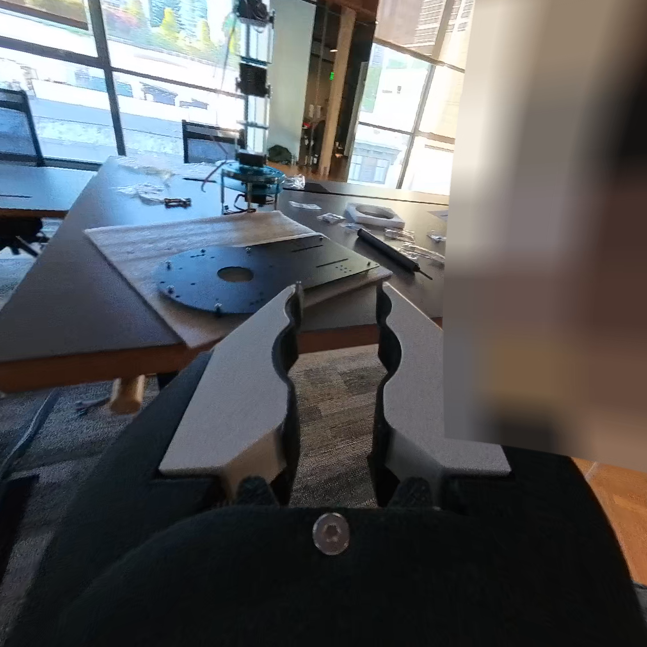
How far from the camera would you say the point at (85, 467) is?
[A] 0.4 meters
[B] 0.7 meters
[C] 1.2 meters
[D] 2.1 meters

[C]

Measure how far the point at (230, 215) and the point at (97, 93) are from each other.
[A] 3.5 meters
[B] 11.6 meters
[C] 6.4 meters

[A]

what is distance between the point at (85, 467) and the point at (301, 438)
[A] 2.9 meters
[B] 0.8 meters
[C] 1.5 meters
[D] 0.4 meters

[B]

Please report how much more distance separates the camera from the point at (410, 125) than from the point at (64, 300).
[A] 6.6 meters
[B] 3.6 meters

[B]

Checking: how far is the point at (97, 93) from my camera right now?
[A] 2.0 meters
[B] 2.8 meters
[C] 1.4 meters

[B]

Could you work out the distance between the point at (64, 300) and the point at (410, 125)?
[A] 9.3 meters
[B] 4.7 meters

[B]

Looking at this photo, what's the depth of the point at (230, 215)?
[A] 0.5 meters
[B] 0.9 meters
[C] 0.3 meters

[A]

